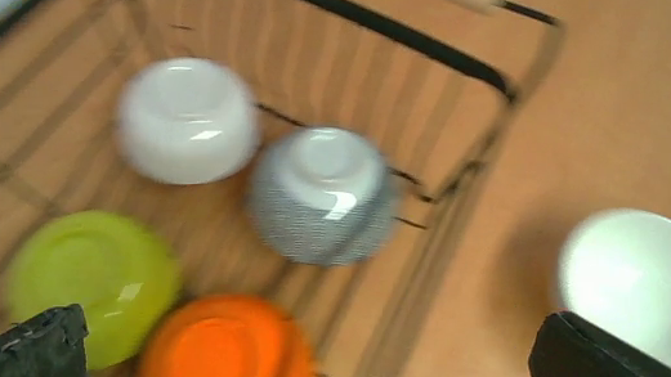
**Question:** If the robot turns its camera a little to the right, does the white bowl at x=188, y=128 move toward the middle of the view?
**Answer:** no

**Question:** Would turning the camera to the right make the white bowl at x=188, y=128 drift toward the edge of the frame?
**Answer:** yes

